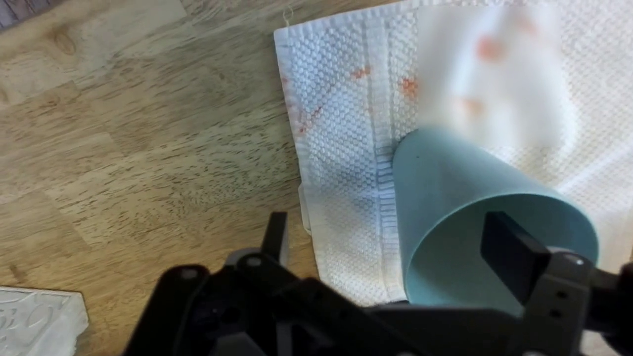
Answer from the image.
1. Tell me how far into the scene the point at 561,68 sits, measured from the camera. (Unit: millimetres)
about 247 mm
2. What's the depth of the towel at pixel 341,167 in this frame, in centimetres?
about 29.0 cm
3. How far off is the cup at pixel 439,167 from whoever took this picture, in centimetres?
about 19.7 cm
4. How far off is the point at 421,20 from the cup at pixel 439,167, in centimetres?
about 10.6 cm
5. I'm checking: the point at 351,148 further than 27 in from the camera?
no
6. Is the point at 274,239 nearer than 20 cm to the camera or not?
yes
